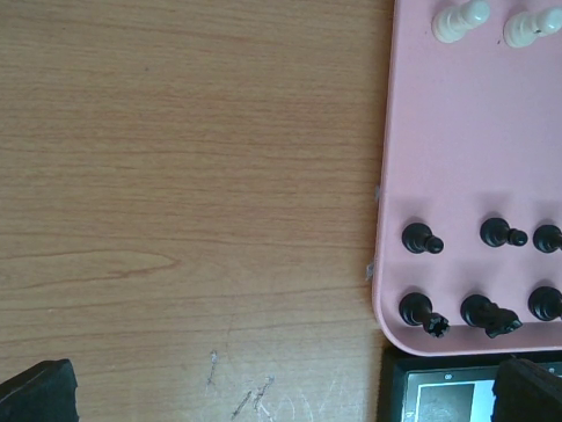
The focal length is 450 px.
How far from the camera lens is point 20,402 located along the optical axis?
0.074 meters

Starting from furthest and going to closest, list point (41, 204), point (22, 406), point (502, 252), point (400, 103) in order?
point (502, 252) → point (400, 103) → point (41, 204) → point (22, 406)

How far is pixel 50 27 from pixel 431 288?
0.712 ft

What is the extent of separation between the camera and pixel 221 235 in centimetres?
21.6

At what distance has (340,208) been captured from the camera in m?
0.225

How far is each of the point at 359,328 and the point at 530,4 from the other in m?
0.185

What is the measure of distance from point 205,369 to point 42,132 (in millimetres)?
133

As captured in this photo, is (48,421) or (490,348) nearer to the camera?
(48,421)

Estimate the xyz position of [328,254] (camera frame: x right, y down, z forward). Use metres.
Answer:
(0.024, 0.022, 0.227)

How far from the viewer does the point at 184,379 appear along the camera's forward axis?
222mm

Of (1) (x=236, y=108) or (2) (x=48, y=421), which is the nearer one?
(2) (x=48, y=421)

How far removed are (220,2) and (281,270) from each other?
4.97 inches

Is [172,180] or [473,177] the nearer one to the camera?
[172,180]

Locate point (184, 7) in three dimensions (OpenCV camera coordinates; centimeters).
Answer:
(-4.2, -8.9, 20.0)

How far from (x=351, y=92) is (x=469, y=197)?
0.272ft

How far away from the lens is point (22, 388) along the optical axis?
76 mm

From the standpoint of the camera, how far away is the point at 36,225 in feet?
0.656

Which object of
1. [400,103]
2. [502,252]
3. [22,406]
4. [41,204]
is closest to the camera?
[22,406]

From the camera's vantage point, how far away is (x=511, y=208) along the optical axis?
0.787ft

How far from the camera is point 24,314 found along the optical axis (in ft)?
0.669

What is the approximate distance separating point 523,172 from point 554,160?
0.020 metres

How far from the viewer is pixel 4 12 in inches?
7.36

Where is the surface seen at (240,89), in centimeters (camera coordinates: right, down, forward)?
(-1.8, -5.5, 20.9)
